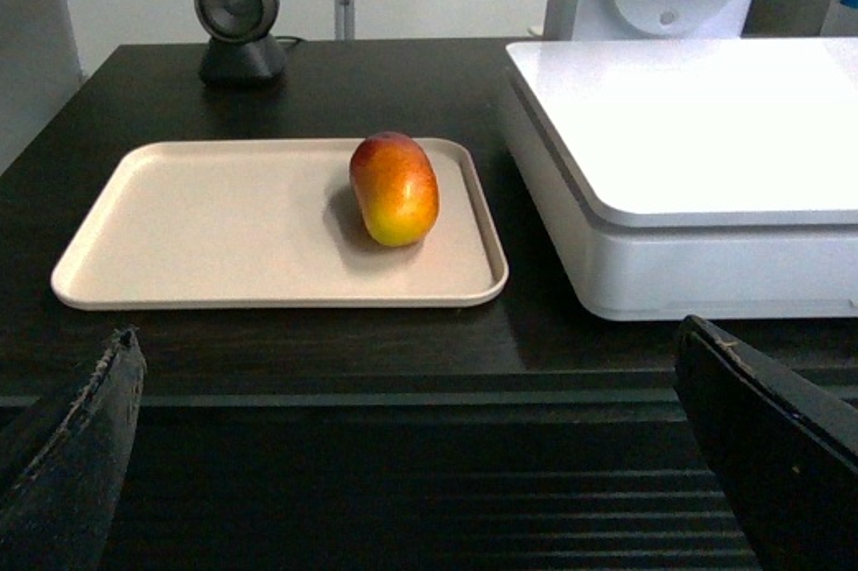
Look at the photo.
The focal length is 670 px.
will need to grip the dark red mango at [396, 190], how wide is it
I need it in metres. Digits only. 0.059
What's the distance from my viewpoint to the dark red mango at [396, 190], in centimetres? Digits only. 45.5
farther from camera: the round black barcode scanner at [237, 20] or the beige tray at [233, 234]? round black barcode scanner
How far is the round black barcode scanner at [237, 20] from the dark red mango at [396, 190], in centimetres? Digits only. 36.3
